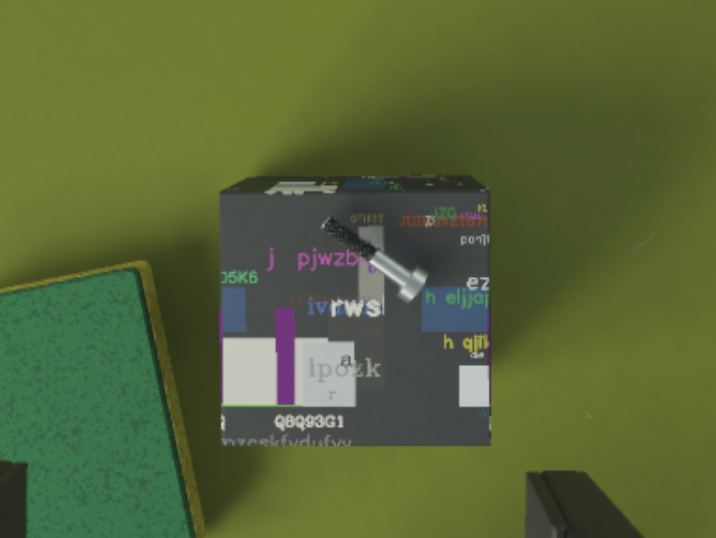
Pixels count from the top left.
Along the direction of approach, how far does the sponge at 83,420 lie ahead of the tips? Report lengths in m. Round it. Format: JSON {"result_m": 0.25}
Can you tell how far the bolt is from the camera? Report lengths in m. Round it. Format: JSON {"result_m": 0.33}
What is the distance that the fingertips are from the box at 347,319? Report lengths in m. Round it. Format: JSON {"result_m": 0.19}
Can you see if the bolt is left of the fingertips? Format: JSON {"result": false}
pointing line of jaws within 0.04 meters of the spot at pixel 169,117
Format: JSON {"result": false}
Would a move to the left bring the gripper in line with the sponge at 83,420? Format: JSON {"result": true}
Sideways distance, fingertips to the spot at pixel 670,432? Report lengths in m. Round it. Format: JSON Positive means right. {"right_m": 0.13}
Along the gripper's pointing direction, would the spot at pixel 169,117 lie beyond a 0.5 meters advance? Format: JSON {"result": false}
